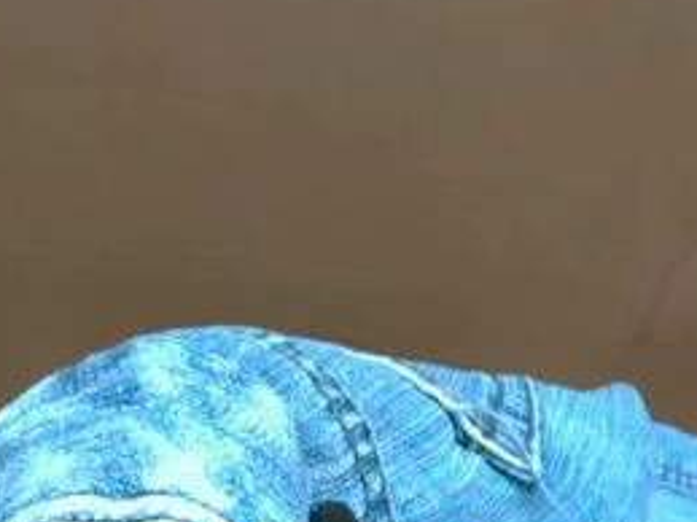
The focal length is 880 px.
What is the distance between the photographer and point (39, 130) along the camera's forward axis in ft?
1.96

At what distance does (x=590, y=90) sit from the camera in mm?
575

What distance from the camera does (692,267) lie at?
67.3 centimetres

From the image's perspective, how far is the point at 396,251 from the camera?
26.22 inches

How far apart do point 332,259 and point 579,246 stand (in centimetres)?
18.3

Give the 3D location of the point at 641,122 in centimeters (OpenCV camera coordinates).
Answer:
(19.2, -9.2, 59.2)

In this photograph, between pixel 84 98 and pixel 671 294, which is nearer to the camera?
pixel 84 98

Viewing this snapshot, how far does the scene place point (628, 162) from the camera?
613mm

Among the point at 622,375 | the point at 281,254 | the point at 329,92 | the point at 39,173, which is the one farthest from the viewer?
the point at 622,375

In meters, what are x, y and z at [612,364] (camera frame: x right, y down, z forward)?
(0.215, 0.084, 0.743)

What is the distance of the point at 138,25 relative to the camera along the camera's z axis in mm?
543

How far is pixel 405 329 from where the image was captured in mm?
721

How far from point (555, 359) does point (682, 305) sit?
10.7 centimetres

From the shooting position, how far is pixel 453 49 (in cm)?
55.5

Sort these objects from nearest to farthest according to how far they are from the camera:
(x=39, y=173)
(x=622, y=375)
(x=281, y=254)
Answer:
(x=39, y=173)
(x=281, y=254)
(x=622, y=375)

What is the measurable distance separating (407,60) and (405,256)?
167 mm

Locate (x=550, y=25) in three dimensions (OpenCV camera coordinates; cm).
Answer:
(12.3, -14.5, 54.5)

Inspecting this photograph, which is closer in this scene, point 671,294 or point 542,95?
point 542,95

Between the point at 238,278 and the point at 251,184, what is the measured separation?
94 mm

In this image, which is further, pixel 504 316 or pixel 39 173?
pixel 504 316

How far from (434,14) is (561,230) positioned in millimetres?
198

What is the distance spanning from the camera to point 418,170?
2.022 ft

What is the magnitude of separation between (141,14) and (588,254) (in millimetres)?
365
